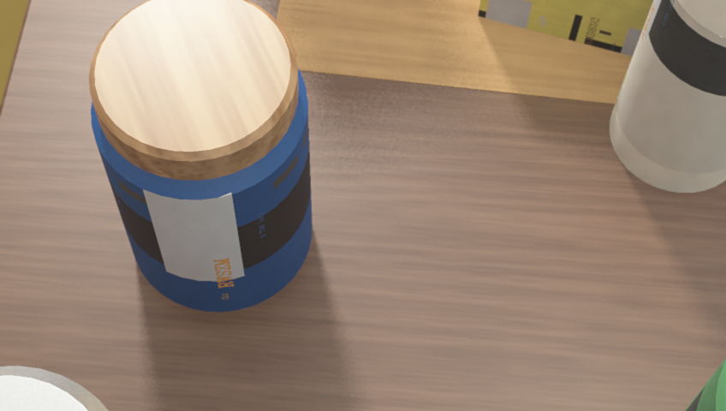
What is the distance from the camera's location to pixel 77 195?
45.4 centimetres

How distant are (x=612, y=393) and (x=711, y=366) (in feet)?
0.124

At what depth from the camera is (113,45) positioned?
1.164 ft

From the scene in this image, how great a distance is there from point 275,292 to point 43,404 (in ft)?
0.489

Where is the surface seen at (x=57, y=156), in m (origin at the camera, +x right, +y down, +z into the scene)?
(-0.119, -0.019, 0.463)

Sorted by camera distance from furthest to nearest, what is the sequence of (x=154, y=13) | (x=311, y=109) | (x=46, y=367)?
1. (x=311, y=109)
2. (x=46, y=367)
3. (x=154, y=13)

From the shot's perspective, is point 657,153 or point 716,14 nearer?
point 716,14

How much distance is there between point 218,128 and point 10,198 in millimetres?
147

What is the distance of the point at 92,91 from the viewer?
348 mm

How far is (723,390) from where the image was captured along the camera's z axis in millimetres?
306

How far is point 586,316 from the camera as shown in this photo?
0.435 m

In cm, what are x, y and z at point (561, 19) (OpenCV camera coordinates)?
(8.1, -7.6, 48.3)

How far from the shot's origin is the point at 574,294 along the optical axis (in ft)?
1.440

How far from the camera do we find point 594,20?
18.80 inches

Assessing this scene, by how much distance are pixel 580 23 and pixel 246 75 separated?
0.183 meters

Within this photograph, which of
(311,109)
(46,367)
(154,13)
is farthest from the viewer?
(311,109)

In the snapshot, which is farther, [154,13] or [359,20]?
[359,20]

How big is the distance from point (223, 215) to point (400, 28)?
0.534 ft

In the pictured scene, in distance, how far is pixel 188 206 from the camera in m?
0.357

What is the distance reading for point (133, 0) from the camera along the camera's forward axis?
50.0 cm

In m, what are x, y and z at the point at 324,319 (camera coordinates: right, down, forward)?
(-0.014, 0.042, 0.432)

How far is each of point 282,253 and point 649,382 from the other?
0.139 m

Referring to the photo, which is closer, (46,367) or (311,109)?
(46,367)
